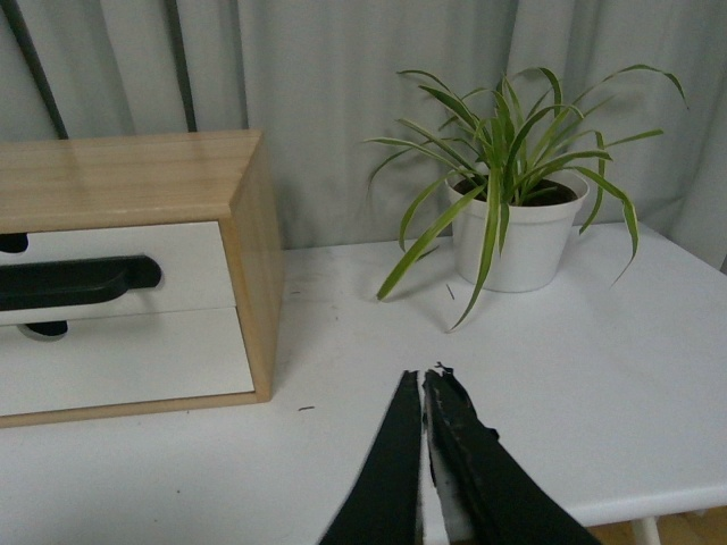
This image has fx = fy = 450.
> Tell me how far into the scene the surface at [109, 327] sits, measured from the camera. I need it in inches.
around 15 inches
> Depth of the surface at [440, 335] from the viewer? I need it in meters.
around 0.54 meters
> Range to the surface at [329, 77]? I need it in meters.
around 0.59 meters
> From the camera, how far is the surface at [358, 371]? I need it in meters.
around 0.49 meters
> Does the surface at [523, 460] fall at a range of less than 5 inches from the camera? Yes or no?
yes
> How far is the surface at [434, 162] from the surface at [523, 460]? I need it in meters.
around 0.64 meters
